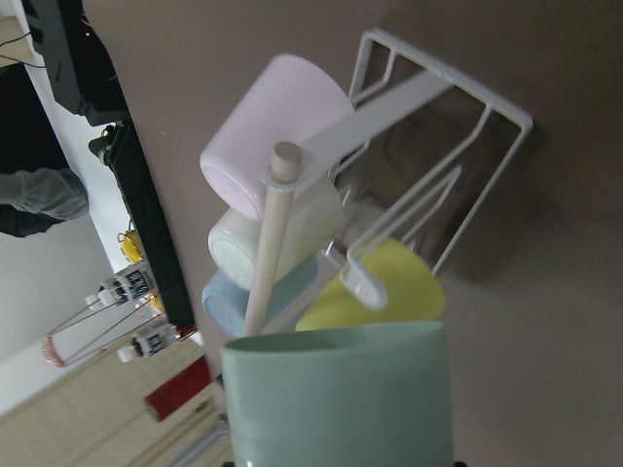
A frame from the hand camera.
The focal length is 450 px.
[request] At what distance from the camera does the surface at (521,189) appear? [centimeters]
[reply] 32.1
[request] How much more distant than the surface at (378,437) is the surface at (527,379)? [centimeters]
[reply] 28.0
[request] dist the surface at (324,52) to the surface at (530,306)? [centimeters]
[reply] 26.8
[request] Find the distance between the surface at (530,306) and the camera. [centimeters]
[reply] 36.2
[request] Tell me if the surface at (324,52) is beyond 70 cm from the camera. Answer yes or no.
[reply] No.
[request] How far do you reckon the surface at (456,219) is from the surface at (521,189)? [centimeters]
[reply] 6.1
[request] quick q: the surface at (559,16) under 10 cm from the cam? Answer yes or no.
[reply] No.
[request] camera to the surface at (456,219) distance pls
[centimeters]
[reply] 37.0
